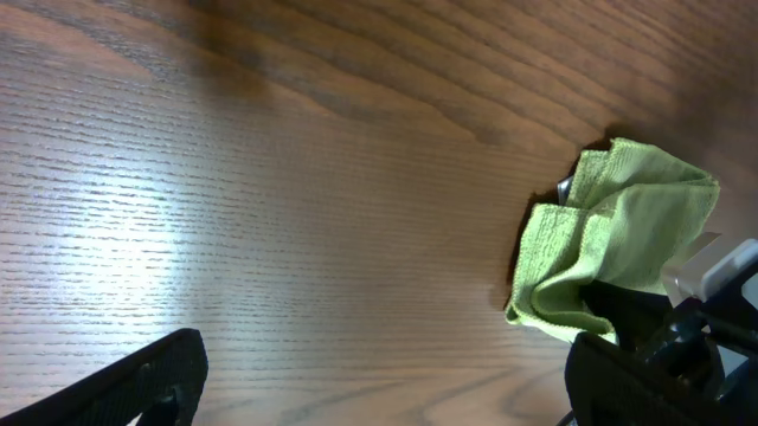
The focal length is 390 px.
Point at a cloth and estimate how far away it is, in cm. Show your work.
Position in the image: (606, 238)
Edges: (558, 338), (653, 147)
Size in pixels = √((653 - 558)² + (338 - 147)²) = 213 px
Real size ≈ 14.5 cm
Depth = focal length · real size / size in pixels = 390 · 14.5 / 213 = 26.5 cm
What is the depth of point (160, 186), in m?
0.170
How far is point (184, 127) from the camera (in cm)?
16.4
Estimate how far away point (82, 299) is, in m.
0.178
